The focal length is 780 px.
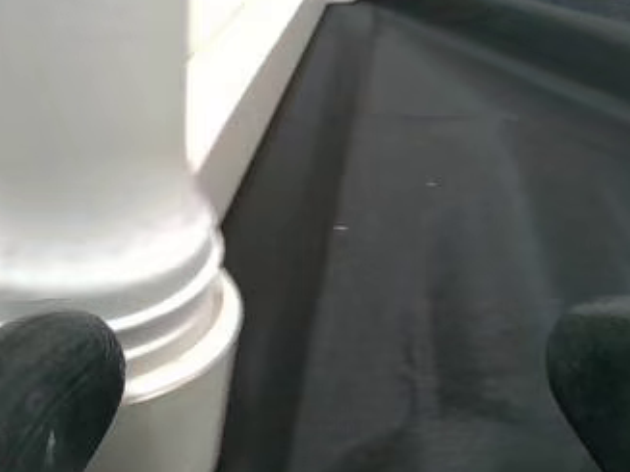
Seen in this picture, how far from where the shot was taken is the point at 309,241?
0.26 meters

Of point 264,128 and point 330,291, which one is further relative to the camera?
point 264,128

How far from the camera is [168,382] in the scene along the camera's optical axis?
12.0cm

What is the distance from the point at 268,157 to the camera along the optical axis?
326mm

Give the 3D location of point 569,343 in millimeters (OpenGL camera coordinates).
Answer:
(31, -13, -97)

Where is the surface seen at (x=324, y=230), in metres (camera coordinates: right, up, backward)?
(0.003, 0.002, -0.270)

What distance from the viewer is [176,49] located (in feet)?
0.35

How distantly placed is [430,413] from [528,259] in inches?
4.04

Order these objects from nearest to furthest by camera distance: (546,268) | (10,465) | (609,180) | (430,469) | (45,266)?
(10,465)
(45,266)
(430,469)
(546,268)
(609,180)

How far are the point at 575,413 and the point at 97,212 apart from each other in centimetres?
6.8

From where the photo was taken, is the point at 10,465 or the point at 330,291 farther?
the point at 330,291

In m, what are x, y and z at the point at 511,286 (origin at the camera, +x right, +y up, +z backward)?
(0.062, -0.016, -0.253)

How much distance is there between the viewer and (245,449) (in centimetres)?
16.7

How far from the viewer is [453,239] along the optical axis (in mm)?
277

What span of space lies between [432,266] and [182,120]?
0.15 meters

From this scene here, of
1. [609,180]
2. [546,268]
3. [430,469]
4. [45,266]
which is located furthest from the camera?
[609,180]

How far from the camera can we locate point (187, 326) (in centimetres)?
12.3

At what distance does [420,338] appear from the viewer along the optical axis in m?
0.22

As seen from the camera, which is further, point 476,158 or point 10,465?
point 476,158

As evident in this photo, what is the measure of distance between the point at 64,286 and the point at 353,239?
0.542 feet

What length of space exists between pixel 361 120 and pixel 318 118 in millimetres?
23

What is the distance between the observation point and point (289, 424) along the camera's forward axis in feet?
0.58

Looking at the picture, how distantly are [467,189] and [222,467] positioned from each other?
19.3 centimetres
